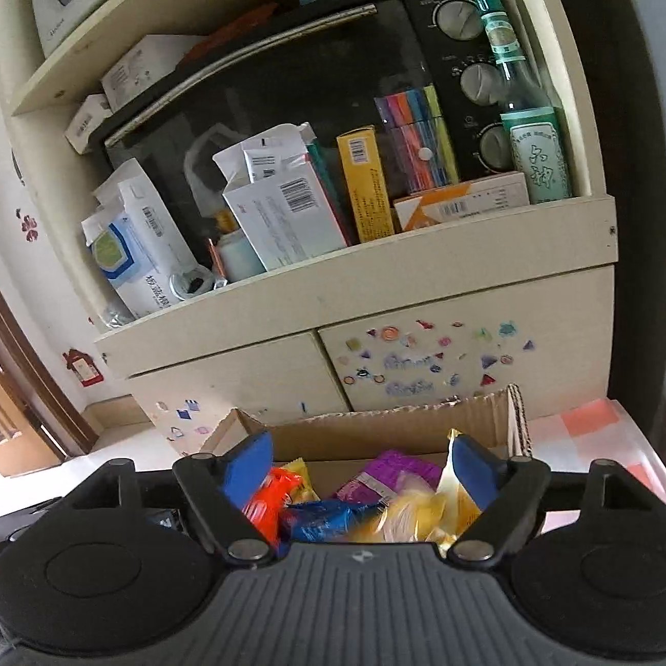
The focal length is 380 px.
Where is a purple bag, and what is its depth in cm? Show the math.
Location: (374, 486)
Edge pixels: (340, 488), (434, 464)
Apparent span = √((434 − 340)² + (488 − 464)²) = 97 px
Real span ≈ 8.0 cm
Distance = focal length × real span ÷ apparent span = 380 × 8.0 ÷ 97 = 31.3 cm
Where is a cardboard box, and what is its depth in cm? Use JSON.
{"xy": [485, 197], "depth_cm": 28.2}
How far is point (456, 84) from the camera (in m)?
0.270
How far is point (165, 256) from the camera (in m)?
0.339
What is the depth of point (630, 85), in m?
0.216
